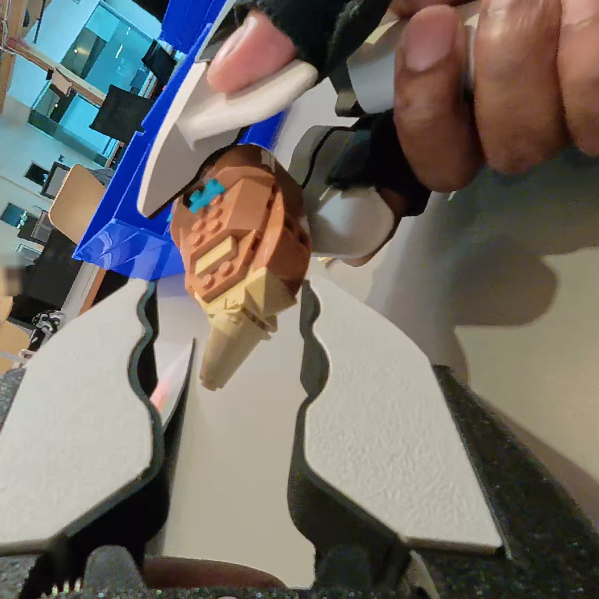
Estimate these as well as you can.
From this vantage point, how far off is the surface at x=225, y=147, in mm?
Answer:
163 mm.
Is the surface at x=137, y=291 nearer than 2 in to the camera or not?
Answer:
No.
